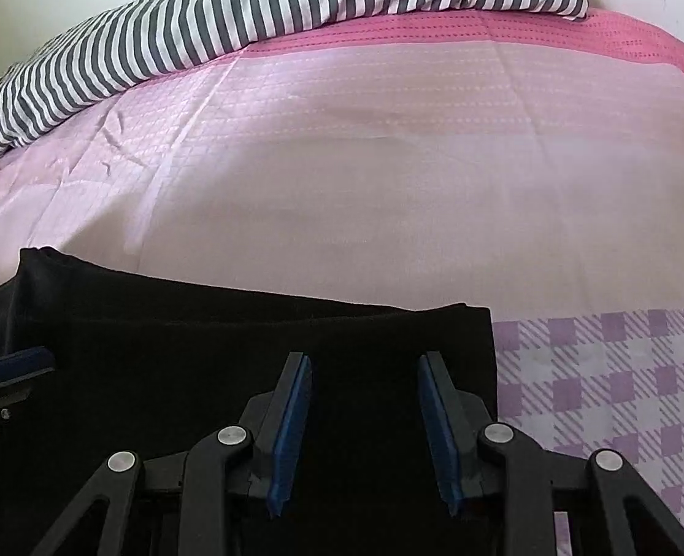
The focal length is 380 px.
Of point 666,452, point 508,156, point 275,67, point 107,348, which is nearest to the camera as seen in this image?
point 666,452

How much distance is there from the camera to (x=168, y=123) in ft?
0.881

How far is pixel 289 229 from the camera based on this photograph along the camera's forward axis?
185mm

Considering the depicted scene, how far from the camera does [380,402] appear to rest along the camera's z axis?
0.406ft

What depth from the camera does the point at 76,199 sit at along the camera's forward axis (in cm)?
24.7

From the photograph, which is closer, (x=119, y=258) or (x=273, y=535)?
(x=273, y=535)

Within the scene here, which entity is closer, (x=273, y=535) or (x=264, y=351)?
(x=273, y=535)

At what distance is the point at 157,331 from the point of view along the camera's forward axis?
15.0 centimetres

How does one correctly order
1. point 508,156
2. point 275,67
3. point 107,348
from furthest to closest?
1. point 275,67
2. point 508,156
3. point 107,348

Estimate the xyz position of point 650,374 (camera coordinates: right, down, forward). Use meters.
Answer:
(0.126, 0.042, 0.114)

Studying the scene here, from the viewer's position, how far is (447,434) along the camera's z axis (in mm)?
80

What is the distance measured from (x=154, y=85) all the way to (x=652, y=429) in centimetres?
46.7

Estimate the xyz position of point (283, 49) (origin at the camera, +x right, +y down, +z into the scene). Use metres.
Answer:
(-0.057, -0.208, 0.298)

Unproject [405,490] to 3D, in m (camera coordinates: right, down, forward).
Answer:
(0.020, 0.070, 0.109)

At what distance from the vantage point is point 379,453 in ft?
0.382

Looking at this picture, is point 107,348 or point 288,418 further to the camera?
point 107,348

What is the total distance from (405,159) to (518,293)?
95 millimetres

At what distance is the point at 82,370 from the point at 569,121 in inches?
12.18

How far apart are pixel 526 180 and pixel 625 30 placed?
0.297 meters

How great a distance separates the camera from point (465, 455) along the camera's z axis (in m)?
0.072

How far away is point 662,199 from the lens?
0.153 metres

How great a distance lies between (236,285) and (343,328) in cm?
6.5

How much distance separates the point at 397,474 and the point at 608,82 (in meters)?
0.304
